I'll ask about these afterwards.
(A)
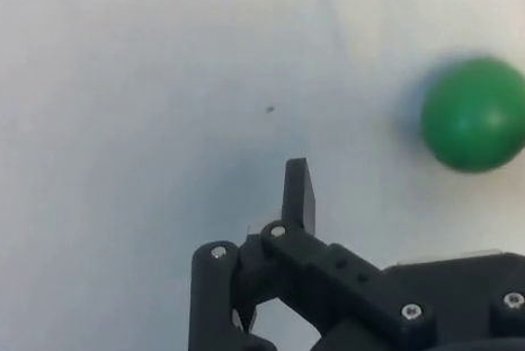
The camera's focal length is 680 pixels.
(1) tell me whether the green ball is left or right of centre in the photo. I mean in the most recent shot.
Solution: Right
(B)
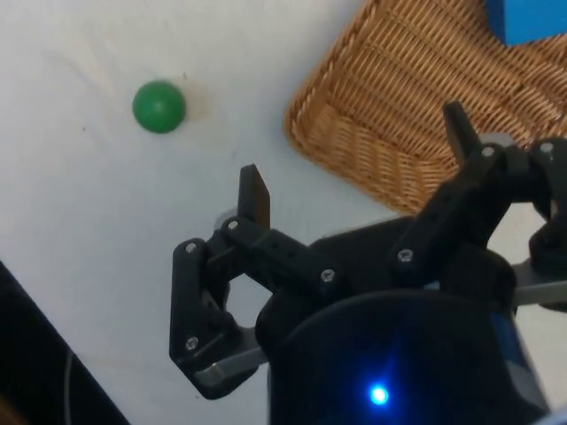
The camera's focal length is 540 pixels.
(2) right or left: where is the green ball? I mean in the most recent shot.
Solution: Left
